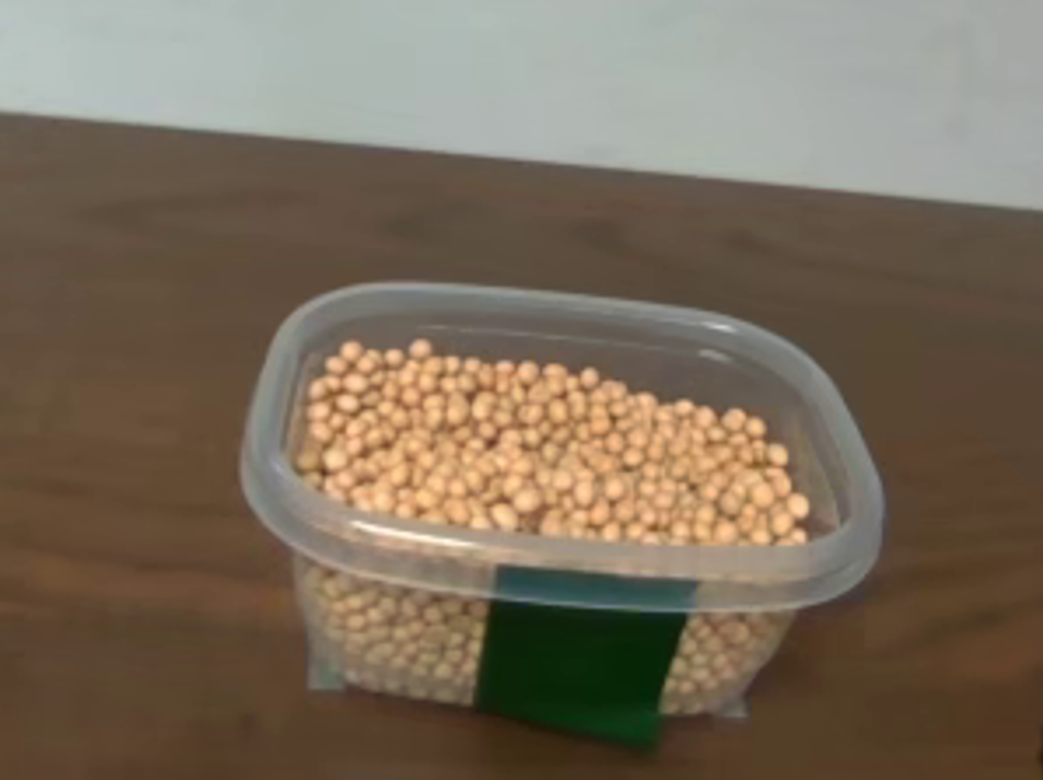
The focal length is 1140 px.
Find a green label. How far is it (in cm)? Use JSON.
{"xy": [579, 662], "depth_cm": 27.8}
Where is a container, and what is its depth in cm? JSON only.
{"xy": [414, 585], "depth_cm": 26.2}
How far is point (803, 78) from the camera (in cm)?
60.3
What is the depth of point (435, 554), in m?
0.25
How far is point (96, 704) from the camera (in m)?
0.29
